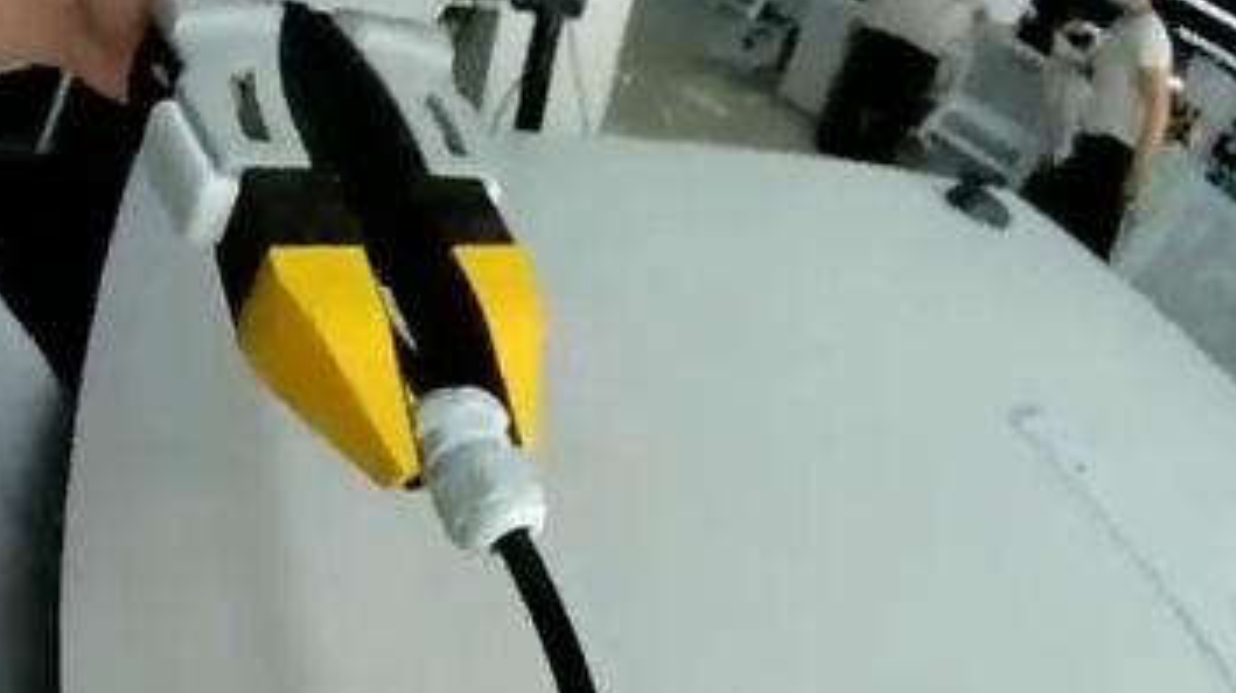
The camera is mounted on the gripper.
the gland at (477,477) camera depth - 5.2 inches
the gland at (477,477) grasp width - 0.8 inches
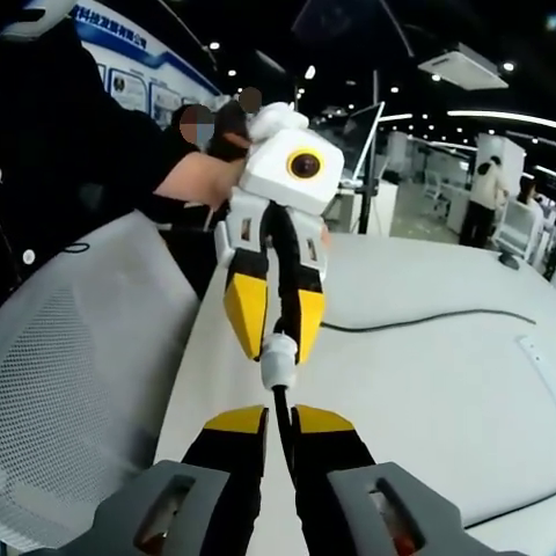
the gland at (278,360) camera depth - 5.1 inches
